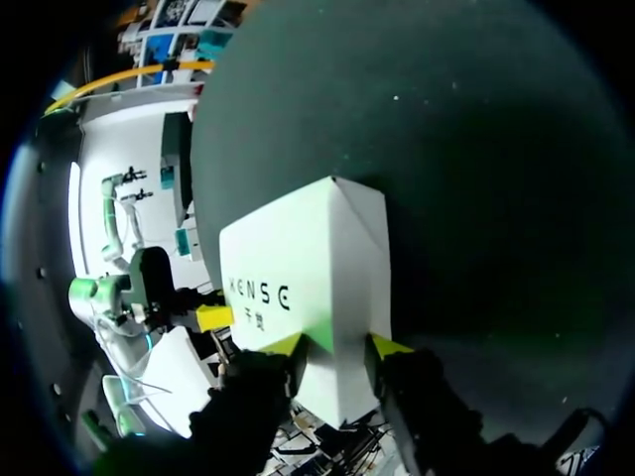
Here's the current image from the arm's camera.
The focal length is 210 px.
Depth estimate for point x=412, y=156, please. [cm] A rough figure will do. Number only.
10

Point x=470, y=179 is less than 4cm from camera, true?
No

If you measured from the camera, would point x=357, y=230 or point x=166, y=212 be closer?
point x=357, y=230

Compute the depth of point x=229, y=102 in camera coordinates. [cm] A rough figure will do. Number only.
26

Need depth of point x=225, y=175 from the camera. [cm] A rough figure will do. Number only.
31

How far back from the lens is point x=295, y=307 (cm)? A rough figure will do. Number only.
11

